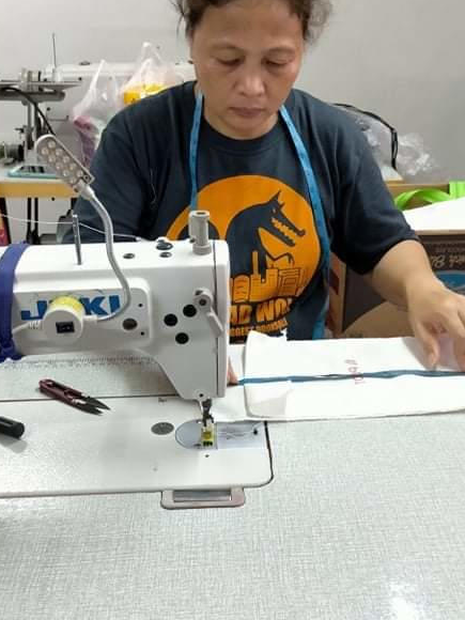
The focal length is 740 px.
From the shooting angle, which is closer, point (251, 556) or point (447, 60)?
point (251, 556)

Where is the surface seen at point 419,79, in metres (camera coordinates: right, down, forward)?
(0.85, -1.05, 3.36)

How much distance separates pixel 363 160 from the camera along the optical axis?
4.66ft

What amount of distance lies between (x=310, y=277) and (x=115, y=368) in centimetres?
44

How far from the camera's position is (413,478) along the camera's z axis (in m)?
0.90

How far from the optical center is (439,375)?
1.12 meters

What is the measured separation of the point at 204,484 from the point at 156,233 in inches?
25.4

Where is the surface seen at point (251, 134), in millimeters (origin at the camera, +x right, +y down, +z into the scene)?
(35, -321, 1348)

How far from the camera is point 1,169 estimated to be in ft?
7.99

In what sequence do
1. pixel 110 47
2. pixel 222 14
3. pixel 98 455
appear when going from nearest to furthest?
pixel 98 455 < pixel 222 14 < pixel 110 47

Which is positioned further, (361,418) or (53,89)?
(53,89)

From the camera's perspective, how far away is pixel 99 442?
984mm

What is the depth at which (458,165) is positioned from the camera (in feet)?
11.7

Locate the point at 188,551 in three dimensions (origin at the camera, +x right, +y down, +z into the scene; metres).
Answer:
(-0.05, 0.26, 0.79)

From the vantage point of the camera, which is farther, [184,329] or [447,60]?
[447,60]

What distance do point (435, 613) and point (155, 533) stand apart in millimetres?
302

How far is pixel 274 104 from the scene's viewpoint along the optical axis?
1225 mm

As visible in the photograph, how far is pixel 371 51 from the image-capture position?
3298mm

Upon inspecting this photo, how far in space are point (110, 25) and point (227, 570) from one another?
115 inches

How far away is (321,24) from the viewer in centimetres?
130

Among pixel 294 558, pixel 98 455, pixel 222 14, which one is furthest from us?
pixel 222 14

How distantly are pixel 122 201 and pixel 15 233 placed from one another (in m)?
2.15

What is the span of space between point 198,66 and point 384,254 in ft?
1.60
